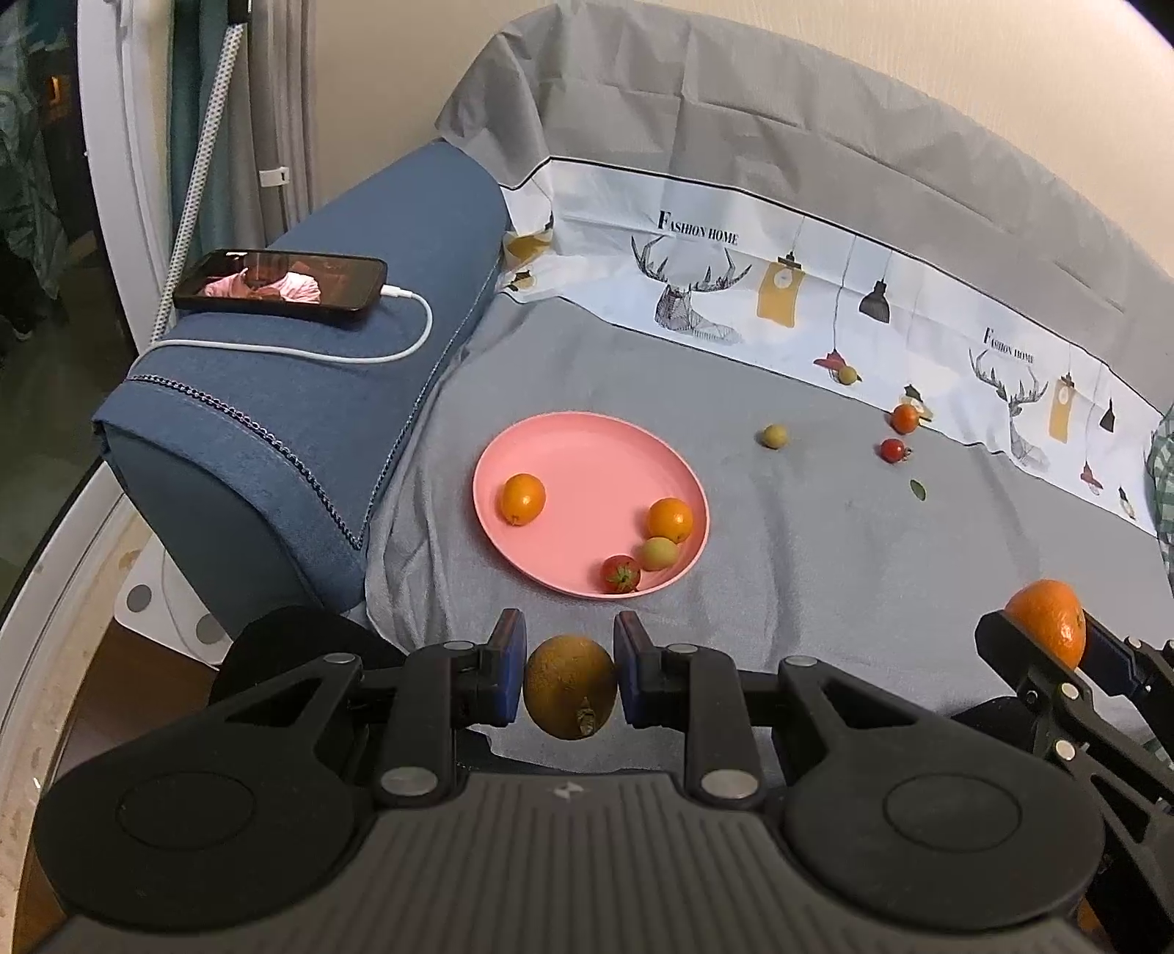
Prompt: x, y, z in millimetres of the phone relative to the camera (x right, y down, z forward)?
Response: (-188, -148, 342)

